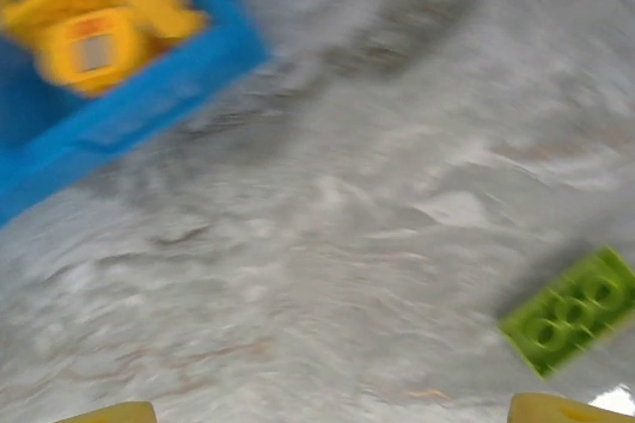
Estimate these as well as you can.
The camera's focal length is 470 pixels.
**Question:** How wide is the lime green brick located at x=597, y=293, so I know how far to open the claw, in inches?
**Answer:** 1.3

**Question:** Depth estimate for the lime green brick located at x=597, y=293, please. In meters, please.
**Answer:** 0.217

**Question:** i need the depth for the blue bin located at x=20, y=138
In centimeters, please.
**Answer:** 25.8

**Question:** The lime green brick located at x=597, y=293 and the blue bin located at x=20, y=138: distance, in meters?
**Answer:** 0.311

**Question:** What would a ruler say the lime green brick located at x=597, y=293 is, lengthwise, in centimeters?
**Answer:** 6.3

